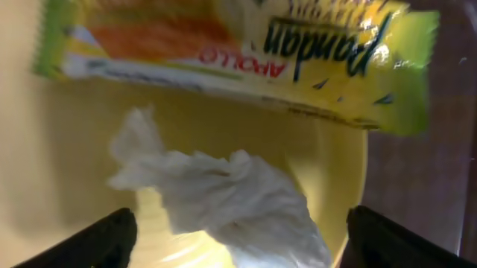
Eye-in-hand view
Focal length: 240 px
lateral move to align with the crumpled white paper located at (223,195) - 5 millimeters left.
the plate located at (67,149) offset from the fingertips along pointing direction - 11 millimeters.
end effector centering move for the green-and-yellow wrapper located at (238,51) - 0 millimeters right, then 60 millimeters up.
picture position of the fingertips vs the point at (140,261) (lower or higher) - Higher.
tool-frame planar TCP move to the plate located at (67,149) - 67 millimeters left, then 25 millimeters up.
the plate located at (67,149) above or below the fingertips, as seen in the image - Above.
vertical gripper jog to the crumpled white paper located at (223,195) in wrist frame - 17 millimeters up.
